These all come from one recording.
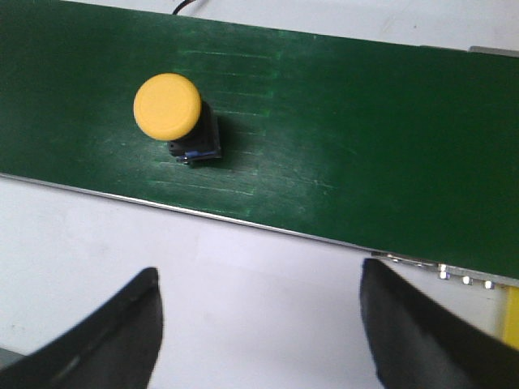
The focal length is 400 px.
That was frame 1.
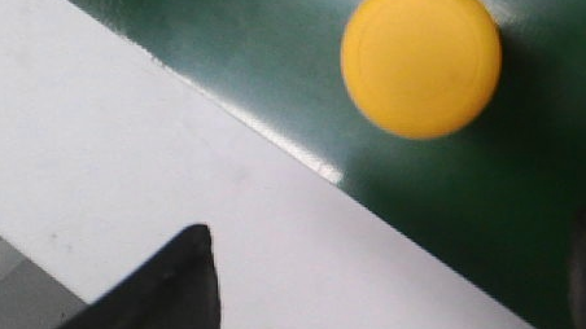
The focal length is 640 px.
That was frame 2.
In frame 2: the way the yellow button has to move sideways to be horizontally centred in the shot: left.
